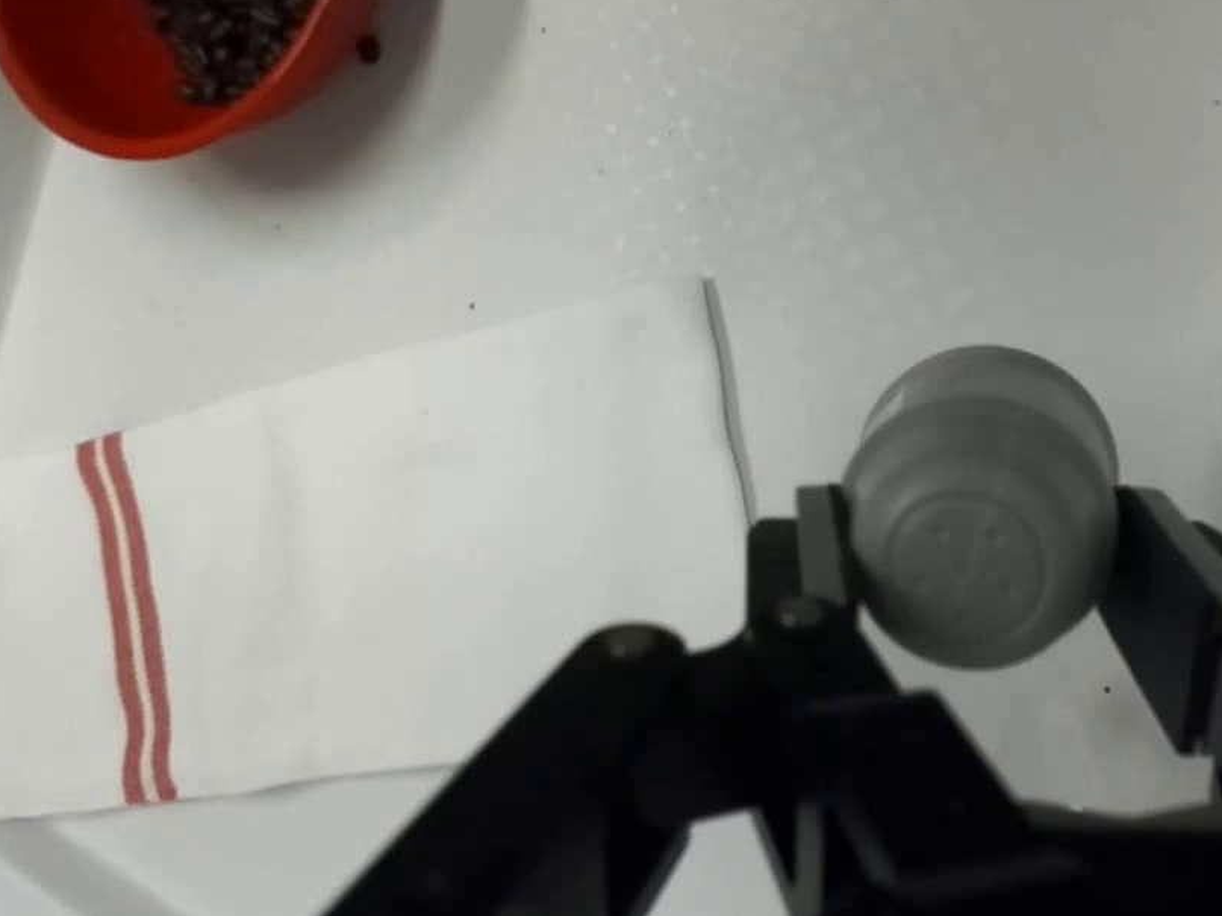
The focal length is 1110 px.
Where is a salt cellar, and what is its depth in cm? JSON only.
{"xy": [980, 507], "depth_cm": 14.8}
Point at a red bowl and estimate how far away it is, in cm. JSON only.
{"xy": [61, 32], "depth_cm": 40.1}
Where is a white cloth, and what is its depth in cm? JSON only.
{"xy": [361, 545], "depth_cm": 38.7}
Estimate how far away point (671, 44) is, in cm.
35.5
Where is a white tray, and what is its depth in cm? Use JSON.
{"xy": [1084, 183], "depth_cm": 31.0}
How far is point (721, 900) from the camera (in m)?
0.349
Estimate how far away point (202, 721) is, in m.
0.410
